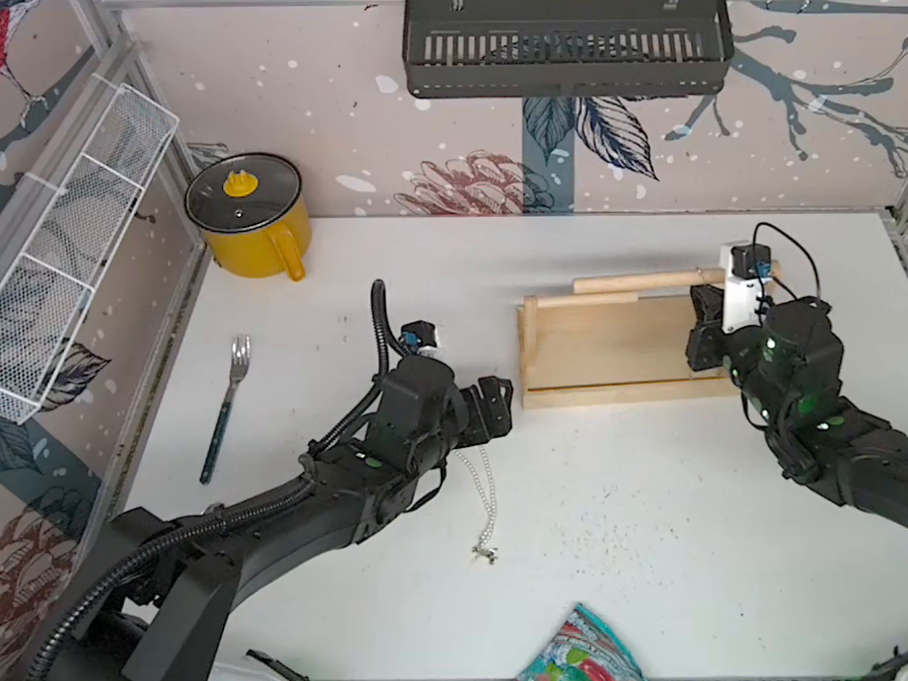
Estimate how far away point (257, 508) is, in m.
0.54
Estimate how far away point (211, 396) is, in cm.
102.9
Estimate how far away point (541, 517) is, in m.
0.91
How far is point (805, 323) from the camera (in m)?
0.66
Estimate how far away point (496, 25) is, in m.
0.96
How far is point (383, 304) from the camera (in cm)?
76.2
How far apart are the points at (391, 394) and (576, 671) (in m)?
0.35
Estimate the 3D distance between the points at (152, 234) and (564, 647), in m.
0.85
